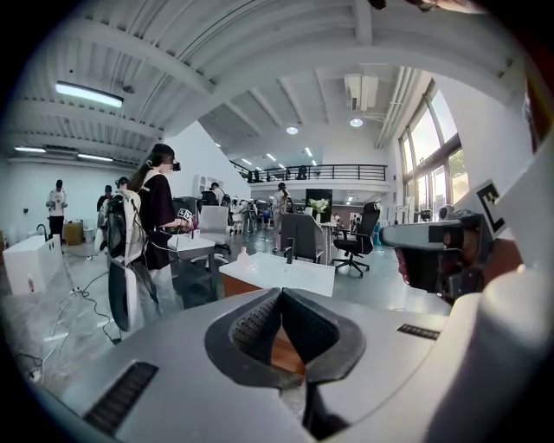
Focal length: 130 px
distance from the surface at (x=191, y=279) to the surface at (x=186, y=197)? Measure in m. Number only. 1.81
Using depth, how far is the surface at (x=225, y=108) from the surface at (x=294, y=118)? Measure in m. Number only. 3.66
Does the surface at (x=225, y=108) or the surface at (x=338, y=269) sit farther from the camera? surface at (x=225, y=108)
What's the distance between the surface at (x=338, y=269) and the surface at (x=311, y=244)? Measure in m. Number only. 1.15
Checking: how far is the surface at (x=186, y=197) from my camera right now? Measure in m. Number only. 2.23
Which one is deeper in the image, the surface at (x=191, y=279) or the surface at (x=231, y=278)? surface at (x=191, y=279)
I want the depth gap: how far behind the surface at (x=311, y=244) is the surface at (x=294, y=118)? Measure in m. Number only. 4.80
